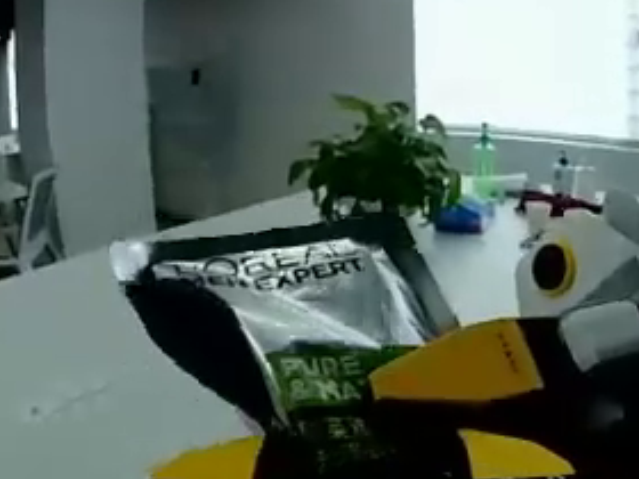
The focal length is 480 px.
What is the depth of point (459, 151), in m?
2.420
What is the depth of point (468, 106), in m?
2.522
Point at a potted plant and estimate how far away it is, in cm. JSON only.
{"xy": [386, 165], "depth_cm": 104.6}
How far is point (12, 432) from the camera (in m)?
0.452
